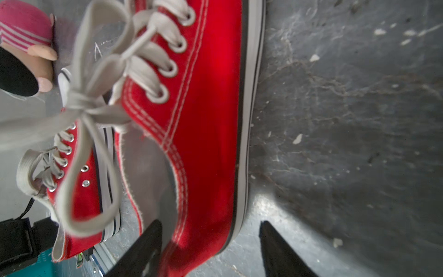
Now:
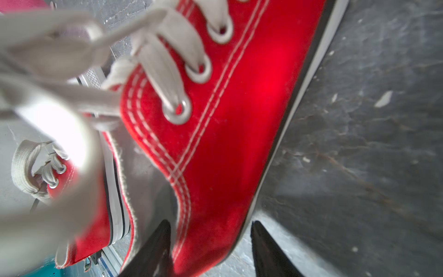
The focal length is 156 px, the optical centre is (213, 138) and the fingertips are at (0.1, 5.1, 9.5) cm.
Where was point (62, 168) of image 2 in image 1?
[60, 173]
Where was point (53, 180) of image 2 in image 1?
[52, 184]
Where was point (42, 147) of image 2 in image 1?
[43, 155]
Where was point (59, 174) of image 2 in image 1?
[58, 178]
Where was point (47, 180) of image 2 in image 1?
[46, 184]
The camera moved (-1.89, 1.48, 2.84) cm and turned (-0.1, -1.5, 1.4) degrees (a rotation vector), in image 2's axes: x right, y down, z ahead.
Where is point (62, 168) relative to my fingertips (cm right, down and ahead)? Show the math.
Match in image 1: (60, 173)
Lens distortion: small
With the camera's turn undone = (60, 173) rotated by (0.1, 1.5, -1.4) degrees = (69, 175)
Parallax in x = 69 - 62 = 7 px, too small to triangulate
Depth by eye: about 17.6 cm
Right of the camera: about -17.1 cm
Down from the camera: about 3.1 cm
From the fingertips = (right, down, depth) - fingertips = (-17.1, 3.1, 17.6) - (0.1, 5.1, 9.5) = (-17.2, -2.0, 8.1) cm
Would the fingertips close on that exact spot? no
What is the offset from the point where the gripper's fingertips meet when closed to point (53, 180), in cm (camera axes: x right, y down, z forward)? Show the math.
Match in image 1: (52, 184)
Lens distortion: small
With the camera's turn undone = (52, 184) rotated by (0.1, 1.5, -1.4) degrees = (61, 186)
Parallax in x = 61 - 53 = 8 px, too small to triangulate
Depth by eye: about 17.1 cm
Right of the camera: about -17.6 cm
Down from the camera: about 4.3 cm
From the fingertips = (right, down, depth) - fingertips = (-17.6, 4.3, 17.1) - (0.1, 5.1, 9.5) = (-17.7, -0.8, 7.6) cm
Would the fingertips close on that exact spot? no
